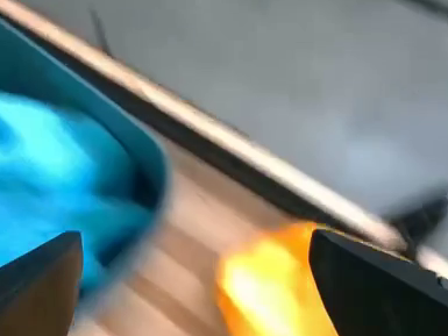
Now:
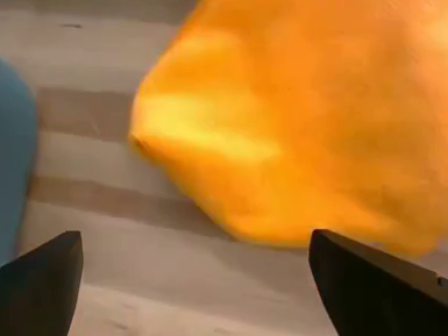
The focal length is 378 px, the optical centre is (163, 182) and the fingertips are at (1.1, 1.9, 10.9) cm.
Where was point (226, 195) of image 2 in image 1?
out of view
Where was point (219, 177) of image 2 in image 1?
[255, 334]
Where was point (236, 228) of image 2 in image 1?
out of view
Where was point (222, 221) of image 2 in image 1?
out of view
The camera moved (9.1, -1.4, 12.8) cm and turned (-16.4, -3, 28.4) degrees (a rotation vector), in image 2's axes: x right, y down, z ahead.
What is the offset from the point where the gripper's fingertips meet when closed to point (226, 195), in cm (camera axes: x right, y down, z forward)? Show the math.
Same point in image 1: out of view, so can't triangulate
Depth by eye ≈ 18.9 cm
Right of the camera = (x - centre x) * depth / focal length = (226 - 163) * 18.9 / 378 = 3.1 cm
Down from the camera = (y - centre y) * depth / focal length = (195 - 182) * 18.9 / 378 = 0.7 cm
Offset = (right, down, depth) - fingertips = (3.1, 0.7, 18.9) - (1.1, 1.9, 10.9) = (2.0, -1.2, 8.0) cm
Between the fingers? no
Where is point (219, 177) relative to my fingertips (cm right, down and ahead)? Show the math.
Same point in image 1: (255, 334)
Lens distortion: small
With the camera's turn undone = (255, 334) rotated by (16.4, 3, -28.4) degrees = (304, 161)
Parallax in x = 304 - 219 = 85 px
Pixels from centre = 304 - 163 = 141 px
Depth = (focal length * move right - pixels from centre * move ahead) / parallax = (378 * 9.1 - 141 * 12.8) / 85 = (3439.8 - 1804.8) / 85 = 1635 / 85 = 19.2 cm
Right of the camera = (x - centre x) * depth / focal length = (219 - 163) * 19.2 / 378 = 2.8 cm
Down from the camera = (y - centre y) * depth / focal length = (177 - 182) * 19.2 / 378 = -0.3 cm
Offset = (right, down, depth) - fingertips = (2.8, -0.3, 19.2) - (1.1, 1.9, 10.9) = (1.7, -2.2, 8.3) cm
Between the fingers? no
